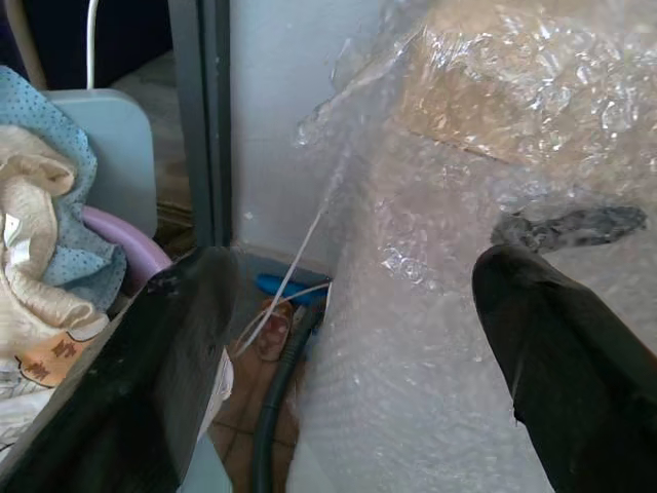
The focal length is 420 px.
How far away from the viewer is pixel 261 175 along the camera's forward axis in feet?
2.91

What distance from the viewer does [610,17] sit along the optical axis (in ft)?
0.39

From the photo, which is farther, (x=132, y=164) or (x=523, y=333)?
(x=132, y=164)

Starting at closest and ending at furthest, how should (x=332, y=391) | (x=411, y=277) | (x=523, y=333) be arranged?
(x=523, y=333) → (x=411, y=277) → (x=332, y=391)

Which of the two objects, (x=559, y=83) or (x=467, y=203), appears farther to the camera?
(x=467, y=203)

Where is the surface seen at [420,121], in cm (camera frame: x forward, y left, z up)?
(15.0, -3.1, 4.4)

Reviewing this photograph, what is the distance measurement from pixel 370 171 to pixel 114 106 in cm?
33.4

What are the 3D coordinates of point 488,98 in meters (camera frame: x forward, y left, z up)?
(0.135, -0.050, 0.047)

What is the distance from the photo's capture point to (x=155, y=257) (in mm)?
318

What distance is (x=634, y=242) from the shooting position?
0.14 m

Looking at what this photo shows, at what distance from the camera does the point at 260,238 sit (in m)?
0.98

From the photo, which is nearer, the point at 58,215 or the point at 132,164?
the point at 58,215

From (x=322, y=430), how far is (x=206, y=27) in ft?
2.17

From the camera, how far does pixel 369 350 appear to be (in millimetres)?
230

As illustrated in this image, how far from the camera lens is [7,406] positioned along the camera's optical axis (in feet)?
0.72

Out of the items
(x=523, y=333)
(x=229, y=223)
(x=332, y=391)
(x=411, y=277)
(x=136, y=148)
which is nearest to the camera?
(x=523, y=333)

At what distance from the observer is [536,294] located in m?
0.08

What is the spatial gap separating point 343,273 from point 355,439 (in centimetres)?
12.5

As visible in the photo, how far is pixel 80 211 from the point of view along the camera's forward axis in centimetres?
35.0

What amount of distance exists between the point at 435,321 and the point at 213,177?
30.32 inches

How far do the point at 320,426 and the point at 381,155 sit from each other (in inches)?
8.71

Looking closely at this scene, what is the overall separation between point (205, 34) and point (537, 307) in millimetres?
769

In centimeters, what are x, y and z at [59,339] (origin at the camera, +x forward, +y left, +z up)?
(24.7, 16.4, -5.6)
